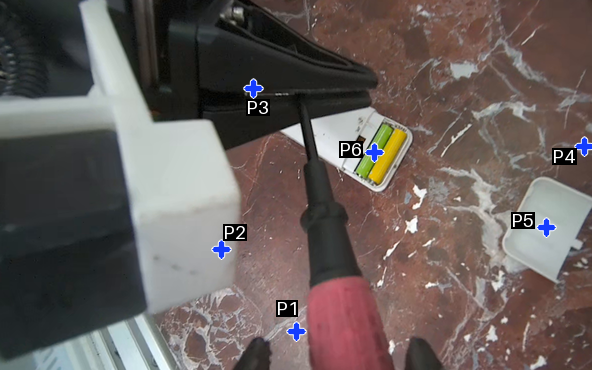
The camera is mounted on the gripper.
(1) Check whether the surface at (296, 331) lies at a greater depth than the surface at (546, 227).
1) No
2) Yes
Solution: 2) Yes
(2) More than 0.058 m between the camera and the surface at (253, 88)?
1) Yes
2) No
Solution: 1) Yes
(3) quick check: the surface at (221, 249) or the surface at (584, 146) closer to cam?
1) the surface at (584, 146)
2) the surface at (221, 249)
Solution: 2) the surface at (221, 249)
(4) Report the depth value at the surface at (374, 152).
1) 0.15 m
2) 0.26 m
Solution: 2) 0.26 m
